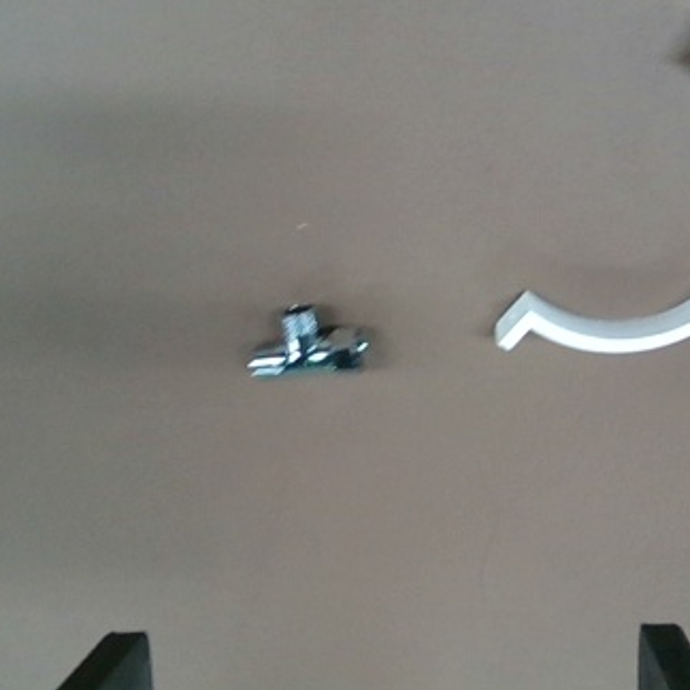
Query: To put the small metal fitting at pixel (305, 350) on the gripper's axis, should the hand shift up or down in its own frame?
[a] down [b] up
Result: [b]
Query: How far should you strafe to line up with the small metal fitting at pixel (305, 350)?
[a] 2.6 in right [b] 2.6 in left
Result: [b]
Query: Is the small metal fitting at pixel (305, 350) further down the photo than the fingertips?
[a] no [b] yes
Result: [a]
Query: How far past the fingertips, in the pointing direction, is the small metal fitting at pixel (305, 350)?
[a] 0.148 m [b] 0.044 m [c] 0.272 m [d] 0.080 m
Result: [c]
